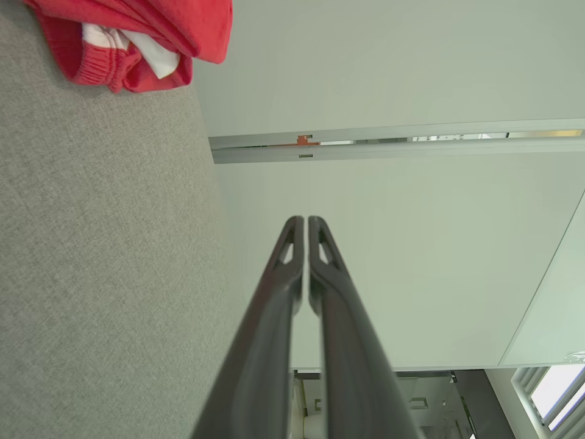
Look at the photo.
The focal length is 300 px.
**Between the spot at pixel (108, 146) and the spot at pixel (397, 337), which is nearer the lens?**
the spot at pixel (108, 146)

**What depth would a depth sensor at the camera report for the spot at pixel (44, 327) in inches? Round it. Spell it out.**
six inches

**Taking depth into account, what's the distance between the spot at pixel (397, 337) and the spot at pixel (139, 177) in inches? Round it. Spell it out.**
forty-three inches

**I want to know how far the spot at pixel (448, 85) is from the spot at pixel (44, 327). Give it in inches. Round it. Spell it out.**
twenty-nine inches

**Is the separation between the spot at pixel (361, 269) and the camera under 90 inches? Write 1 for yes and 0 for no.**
1

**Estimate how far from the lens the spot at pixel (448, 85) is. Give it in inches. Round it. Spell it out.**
twenty-five inches

